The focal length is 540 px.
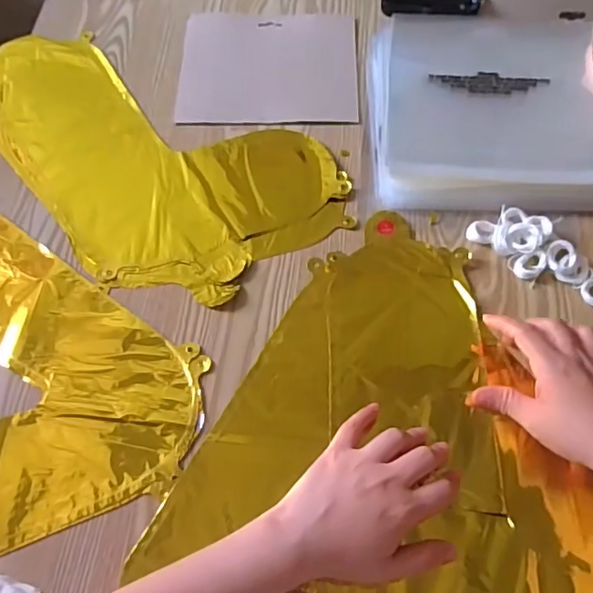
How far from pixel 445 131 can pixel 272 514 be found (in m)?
0.393

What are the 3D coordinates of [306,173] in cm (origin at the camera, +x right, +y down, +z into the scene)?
(0.8, -11.8, 55.4)

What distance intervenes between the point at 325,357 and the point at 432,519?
5.84 inches

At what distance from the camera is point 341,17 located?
684 millimetres

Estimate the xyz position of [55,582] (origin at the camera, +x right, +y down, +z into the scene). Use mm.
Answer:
(-172, 203, 355)

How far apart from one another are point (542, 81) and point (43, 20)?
1.877 feet

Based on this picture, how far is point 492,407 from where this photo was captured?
0.424 meters

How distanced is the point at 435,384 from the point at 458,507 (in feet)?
0.315

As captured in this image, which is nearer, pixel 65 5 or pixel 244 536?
pixel 244 536

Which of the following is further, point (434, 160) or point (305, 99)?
point (305, 99)

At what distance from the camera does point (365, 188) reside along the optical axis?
551 millimetres

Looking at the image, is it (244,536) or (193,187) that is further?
(193,187)

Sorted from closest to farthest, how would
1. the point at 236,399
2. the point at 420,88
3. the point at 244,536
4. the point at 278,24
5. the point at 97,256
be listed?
the point at 244,536
the point at 236,399
the point at 97,256
the point at 420,88
the point at 278,24

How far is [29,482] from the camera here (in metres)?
0.396

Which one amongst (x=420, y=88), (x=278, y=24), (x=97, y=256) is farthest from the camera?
(x=278, y=24)

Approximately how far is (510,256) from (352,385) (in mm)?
189

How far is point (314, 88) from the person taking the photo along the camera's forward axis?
0.630 metres

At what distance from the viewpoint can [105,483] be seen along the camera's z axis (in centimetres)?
39.7

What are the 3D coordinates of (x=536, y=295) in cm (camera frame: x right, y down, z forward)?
(20.5, 0.2, 48.7)

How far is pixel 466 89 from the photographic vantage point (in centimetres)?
58.3

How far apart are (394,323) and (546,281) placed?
141 millimetres

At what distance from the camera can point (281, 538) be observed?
13.25 inches

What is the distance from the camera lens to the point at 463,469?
40.7cm
